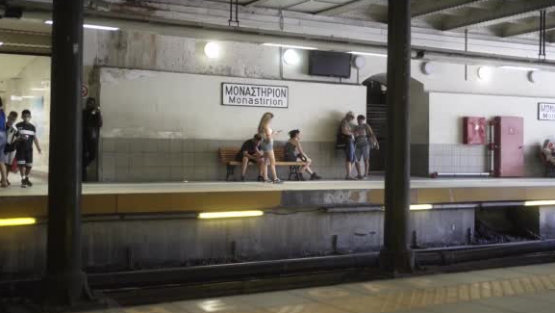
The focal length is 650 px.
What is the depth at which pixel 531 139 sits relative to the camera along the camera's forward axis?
20140 millimetres

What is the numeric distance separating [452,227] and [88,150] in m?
7.73

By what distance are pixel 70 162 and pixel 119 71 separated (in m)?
8.22

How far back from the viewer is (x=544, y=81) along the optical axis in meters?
20.3

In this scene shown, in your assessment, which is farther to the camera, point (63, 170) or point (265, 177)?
point (265, 177)

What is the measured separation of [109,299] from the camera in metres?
6.46

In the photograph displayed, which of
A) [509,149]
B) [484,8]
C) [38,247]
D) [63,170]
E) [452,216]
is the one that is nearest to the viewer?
[63,170]

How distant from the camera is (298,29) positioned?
16270 mm

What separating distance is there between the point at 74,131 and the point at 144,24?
423cm

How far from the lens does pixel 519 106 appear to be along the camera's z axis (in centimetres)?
1987

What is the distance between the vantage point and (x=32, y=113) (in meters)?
20.5

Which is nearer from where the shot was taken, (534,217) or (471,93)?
(534,217)

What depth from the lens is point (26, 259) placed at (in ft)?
29.7

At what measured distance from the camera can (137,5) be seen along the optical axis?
1429cm

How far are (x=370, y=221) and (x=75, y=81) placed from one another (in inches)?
306

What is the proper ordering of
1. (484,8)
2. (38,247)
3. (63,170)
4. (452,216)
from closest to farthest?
(63,170) < (38,247) < (452,216) < (484,8)

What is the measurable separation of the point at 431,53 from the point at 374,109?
307 inches

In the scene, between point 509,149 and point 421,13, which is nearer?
point 421,13

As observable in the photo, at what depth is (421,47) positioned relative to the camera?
43.3 feet

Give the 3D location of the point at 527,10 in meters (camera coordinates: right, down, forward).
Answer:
(5.86, -3.43, 15.34)

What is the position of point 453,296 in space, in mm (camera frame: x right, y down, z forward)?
(1847, 1463, 6874)

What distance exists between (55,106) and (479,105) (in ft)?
50.2

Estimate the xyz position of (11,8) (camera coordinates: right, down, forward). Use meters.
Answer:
(-3.82, -2.12, 9.33)
